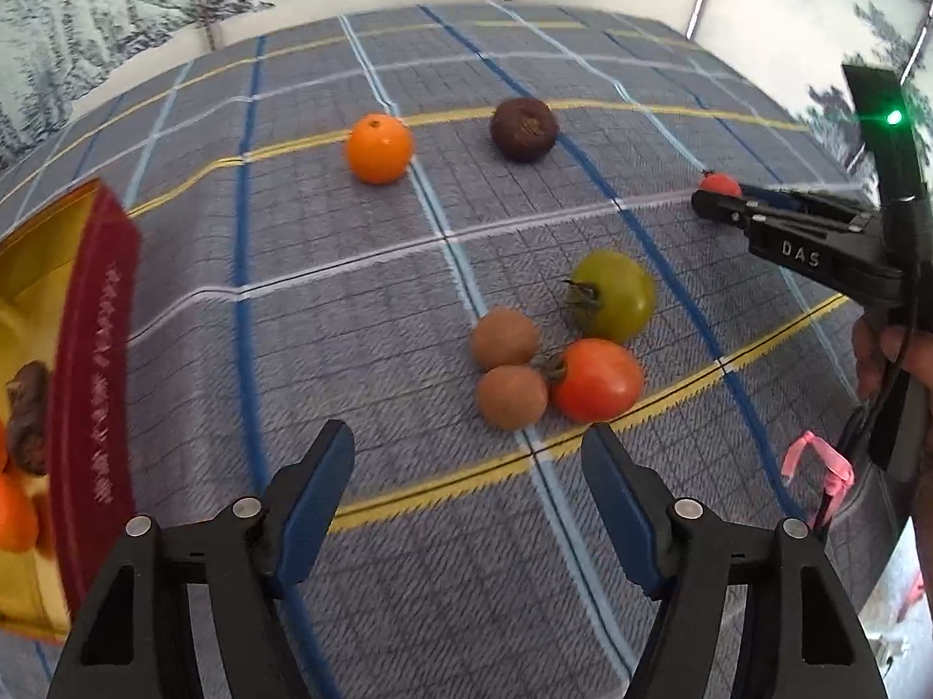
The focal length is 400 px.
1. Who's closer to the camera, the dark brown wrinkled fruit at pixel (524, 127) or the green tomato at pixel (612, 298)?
green tomato
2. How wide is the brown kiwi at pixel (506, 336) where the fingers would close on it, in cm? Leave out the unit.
2.6
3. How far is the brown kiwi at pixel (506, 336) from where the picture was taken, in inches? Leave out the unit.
5.8
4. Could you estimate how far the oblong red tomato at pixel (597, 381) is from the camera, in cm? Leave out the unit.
13.1
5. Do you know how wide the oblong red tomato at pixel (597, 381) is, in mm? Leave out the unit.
32
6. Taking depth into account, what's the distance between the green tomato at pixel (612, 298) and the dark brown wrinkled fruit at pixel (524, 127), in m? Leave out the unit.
0.126
